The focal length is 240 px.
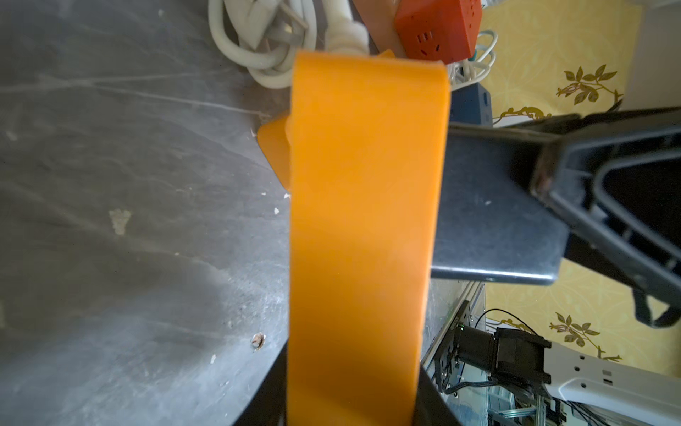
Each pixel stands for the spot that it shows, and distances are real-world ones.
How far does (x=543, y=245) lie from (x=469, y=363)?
0.469 meters

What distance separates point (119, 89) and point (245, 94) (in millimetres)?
60

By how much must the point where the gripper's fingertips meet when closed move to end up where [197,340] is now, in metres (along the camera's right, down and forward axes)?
(-0.080, 0.019, 0.036)

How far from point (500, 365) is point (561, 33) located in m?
0.667

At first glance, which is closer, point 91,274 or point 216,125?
point 91,274

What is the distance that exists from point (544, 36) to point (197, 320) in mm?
812

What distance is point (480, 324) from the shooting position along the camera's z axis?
0.661 meters

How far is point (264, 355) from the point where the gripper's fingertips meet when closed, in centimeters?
9.7

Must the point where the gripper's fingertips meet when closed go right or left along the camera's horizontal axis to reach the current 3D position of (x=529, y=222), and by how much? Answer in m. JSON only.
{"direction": "right", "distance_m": 0.059}

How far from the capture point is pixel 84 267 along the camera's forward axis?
3.88 inches

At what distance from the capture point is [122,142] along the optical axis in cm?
10.7

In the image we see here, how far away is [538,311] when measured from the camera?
0.652 meters

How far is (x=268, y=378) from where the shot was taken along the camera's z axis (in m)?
0.061

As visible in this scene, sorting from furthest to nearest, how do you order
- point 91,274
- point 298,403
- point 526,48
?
point 526,48, point 91,274, point 298,403

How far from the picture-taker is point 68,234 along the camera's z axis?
0.312ft

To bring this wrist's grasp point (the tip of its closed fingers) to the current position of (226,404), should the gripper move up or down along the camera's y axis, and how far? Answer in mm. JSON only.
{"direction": "down", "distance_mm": 62}

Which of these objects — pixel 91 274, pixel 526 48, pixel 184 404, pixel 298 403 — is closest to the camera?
pixel 298 403

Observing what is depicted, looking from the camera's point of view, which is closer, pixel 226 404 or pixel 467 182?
pixel 467 182

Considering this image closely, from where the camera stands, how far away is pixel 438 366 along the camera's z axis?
394 millimetres

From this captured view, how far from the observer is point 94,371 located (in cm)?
10.2

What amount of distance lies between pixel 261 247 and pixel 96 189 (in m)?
0.084

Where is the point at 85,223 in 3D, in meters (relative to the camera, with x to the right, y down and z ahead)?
(-0.107, 0.006, 0.099)

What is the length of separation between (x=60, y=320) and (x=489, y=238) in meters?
0.163

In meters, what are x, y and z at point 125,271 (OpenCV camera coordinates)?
(-0.099, 0.028, 0.108)

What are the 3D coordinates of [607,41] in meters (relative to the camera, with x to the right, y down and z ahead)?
(0.549, -0.321, 0.492)

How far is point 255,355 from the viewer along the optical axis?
158 mm
